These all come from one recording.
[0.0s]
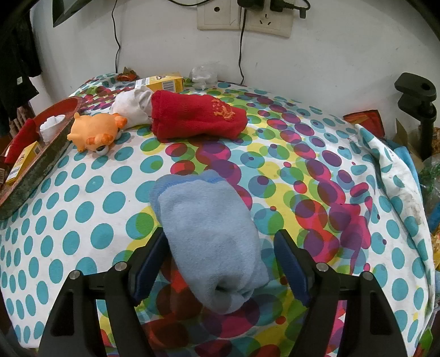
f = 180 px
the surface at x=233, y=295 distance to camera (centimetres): 7.3
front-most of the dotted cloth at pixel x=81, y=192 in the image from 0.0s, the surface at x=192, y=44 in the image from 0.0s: dotted cloth at pixel x=81, y=192 in the image from 0.0s
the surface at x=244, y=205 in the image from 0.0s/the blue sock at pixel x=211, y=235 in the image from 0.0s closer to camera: blue sock at pixel x=211, y=235 in the image from 0.0s
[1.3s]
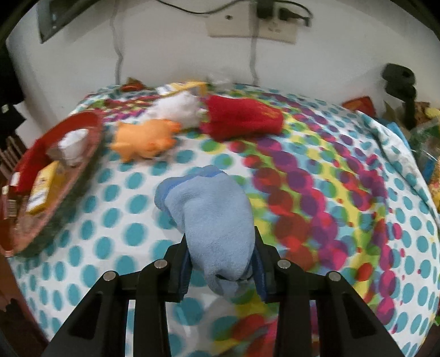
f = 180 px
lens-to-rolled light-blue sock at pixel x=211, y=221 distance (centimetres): 9.1
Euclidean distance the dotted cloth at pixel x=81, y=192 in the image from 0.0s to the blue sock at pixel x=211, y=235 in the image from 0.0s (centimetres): 15.4
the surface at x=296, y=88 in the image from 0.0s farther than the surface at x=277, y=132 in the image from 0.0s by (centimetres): 5.6
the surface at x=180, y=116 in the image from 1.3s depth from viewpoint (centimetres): 20.5
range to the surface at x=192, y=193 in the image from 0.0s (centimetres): 10.4
